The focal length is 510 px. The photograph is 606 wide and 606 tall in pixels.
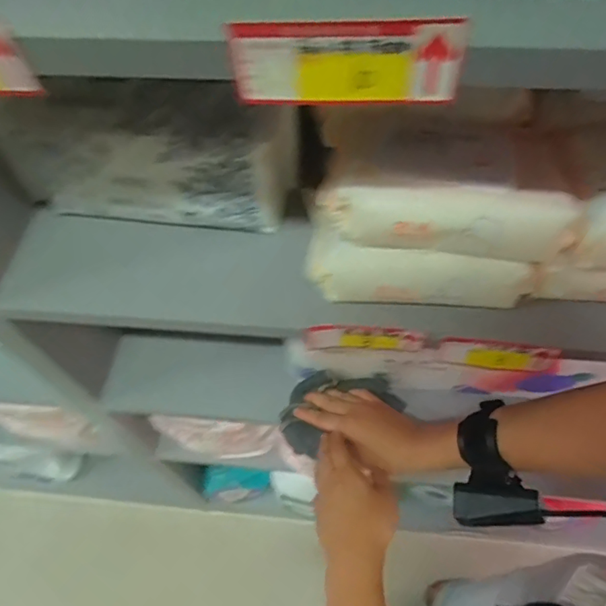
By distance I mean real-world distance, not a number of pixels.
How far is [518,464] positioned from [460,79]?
1.078ft

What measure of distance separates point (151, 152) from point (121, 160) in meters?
0.027

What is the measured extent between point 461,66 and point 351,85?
0.044m

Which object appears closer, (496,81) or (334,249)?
(496,81)

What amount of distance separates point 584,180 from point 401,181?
123 millimetres

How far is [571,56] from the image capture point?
192 mm

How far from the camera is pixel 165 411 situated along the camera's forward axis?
0.628 metres

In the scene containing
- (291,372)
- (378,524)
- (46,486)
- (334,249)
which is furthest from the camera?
(46,486)

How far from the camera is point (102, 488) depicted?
1.285 metres

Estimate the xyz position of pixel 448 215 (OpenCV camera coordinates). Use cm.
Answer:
(9.6, -5.8, 33.5)

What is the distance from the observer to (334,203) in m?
0.338

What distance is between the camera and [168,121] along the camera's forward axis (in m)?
0.371

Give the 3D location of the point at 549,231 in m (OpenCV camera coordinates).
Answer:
(0.163, -0.047, 0.336)

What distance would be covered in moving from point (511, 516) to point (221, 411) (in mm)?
351

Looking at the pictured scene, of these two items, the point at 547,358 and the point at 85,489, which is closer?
the point at 547,358

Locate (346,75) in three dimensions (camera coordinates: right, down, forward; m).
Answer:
(0.018, -0.094, 0.209)

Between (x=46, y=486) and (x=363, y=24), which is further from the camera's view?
(x=46, y=486)

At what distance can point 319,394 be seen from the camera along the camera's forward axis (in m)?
0.587

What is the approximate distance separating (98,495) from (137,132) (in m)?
1.180

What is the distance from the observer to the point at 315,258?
38.1 centimetres

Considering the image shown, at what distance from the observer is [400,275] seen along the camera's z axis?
14.81 inches

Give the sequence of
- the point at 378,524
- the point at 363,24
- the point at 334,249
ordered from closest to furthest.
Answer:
the point at 363,24 < the point at 334,249 < the point at 378,524

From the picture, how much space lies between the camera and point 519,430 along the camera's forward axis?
41.1 cm
